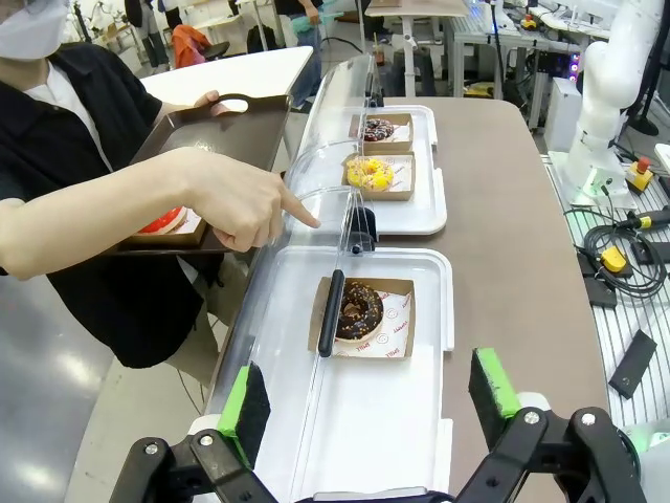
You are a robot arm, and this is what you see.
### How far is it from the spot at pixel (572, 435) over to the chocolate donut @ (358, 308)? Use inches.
approximately 18.6 inches

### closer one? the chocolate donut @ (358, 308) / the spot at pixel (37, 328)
the chocolate donut @ (358, 308)

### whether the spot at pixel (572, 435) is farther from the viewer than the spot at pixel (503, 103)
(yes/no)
no

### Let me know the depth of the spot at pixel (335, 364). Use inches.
approximately 20.7 inches

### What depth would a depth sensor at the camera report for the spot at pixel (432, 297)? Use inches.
approximately 22.2 inches

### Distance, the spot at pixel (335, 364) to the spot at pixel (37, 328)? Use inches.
approximately 87.8 inches

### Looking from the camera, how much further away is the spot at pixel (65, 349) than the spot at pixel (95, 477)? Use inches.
approximately 18.2 inches

